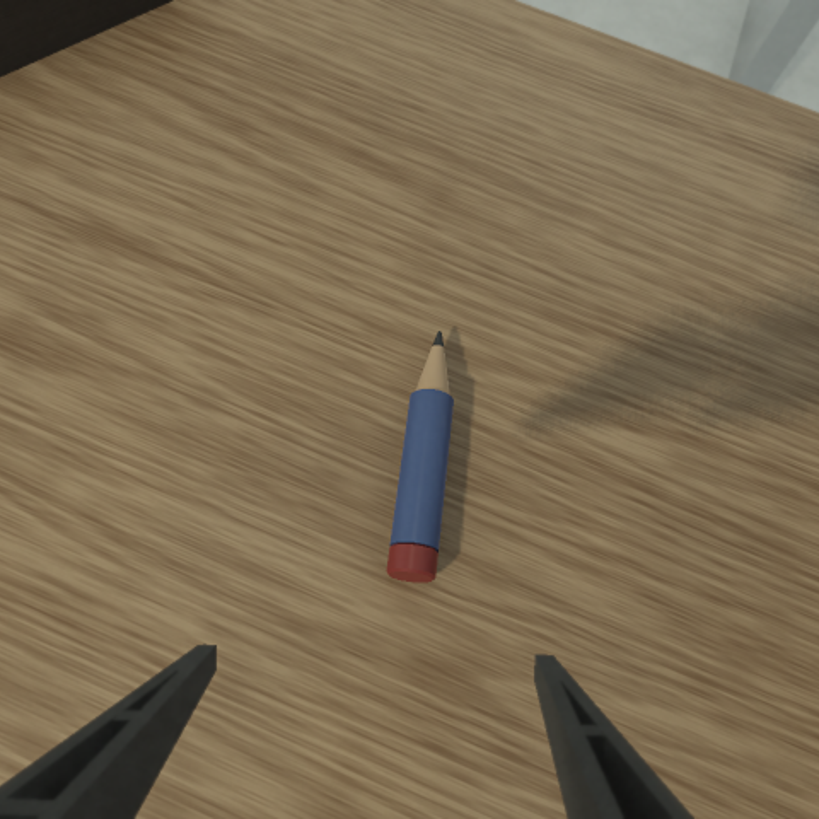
you need to point at the marker @ (422, 475) - up or down in your camera picture?
up
Lateral offset, tool tip to the marker @ (422, 475)?
0.7 centimeters to the right
What's the distance between the gripper's fingertips and the point at (159, 516)?
14.6 centimeters
How far does the marker @ (422, 475) lie from the point of view of this shot?
24.4 centimeters
